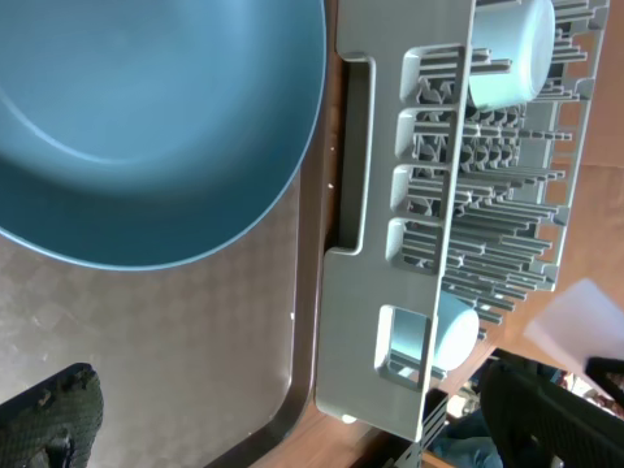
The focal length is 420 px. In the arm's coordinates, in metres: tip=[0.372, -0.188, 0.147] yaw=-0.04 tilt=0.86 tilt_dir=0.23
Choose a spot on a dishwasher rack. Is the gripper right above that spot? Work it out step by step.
Dishwasher rack: at (450, 216)
Spot straight below the gripper: (37, 251)
Offset right in the picture ≈ 0.226 m
Offset up in the picture ≈ -0.003 m
Picture right, in the arm's axes = (cos(yaw), sin(yaw)) = (cos(-0.04), sin(-0.04)) = (0.999, -0.040)
Picture up, in the arm's axes = (-sin(yaw), cos(yaw)) = (0.040, 0.999)
Move = offset right * picture right + offset up * picture up = 0.226 * (0.999, -0.040) + (-0.003) * (0.040, 0.999) = (0.226, -0.012) m
New position = tip + move = (0.372, -0.188) + (0.226, -0.012) = (0.598, -0.200) m
Distance to move = sqrt(0.226^2 + (-0.012)^2) = 0.226 m
Lined up (within 0.02 m)? 0.226 >= 0.02, so no
